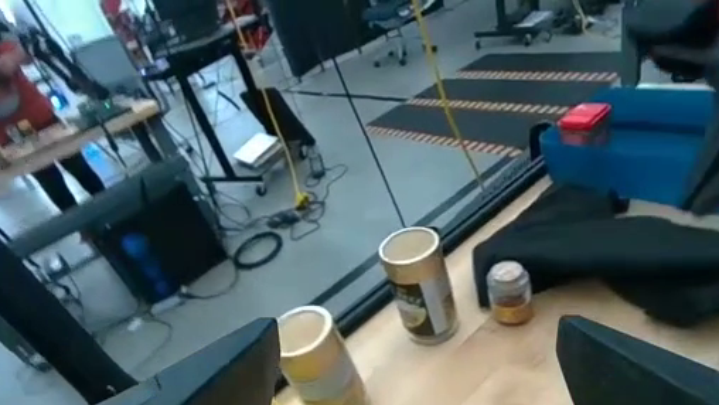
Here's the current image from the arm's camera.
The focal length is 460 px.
A curtain is raised over the photo from its bottom edge. Which of the jar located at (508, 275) or the tan spice cylinder located at (323, 375) gets covered first? Return JSON.
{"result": "the tan spice cylinder"}
From the camera's view, the tan spice cylinder located at (323, 375) is not on which side of the jar: right or left? Return JSON.
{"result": "right"}
Suppose the tan spice cylinder located at (323, 375) is rotated so it points at the jar. Does it then point left or right in the camera's view? Return JSON.
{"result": "right"}
